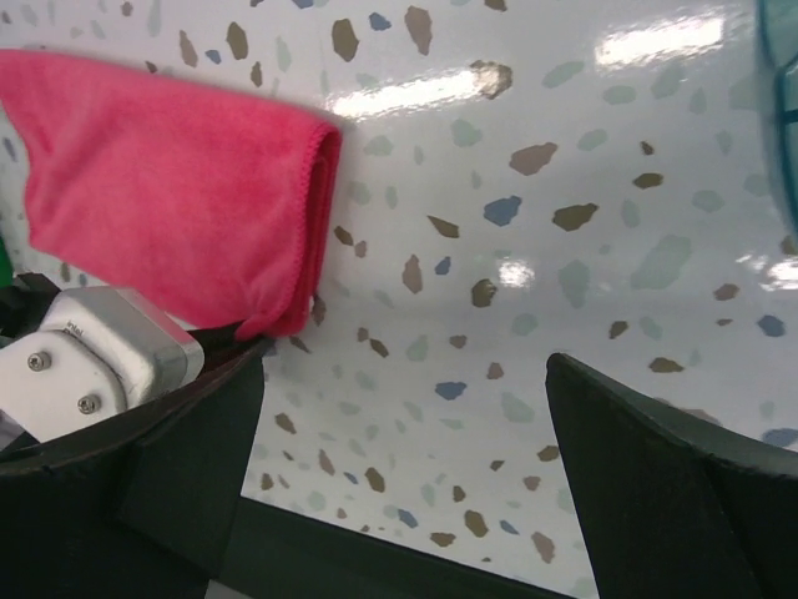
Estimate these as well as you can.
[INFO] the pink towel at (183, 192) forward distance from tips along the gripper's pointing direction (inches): 6.5
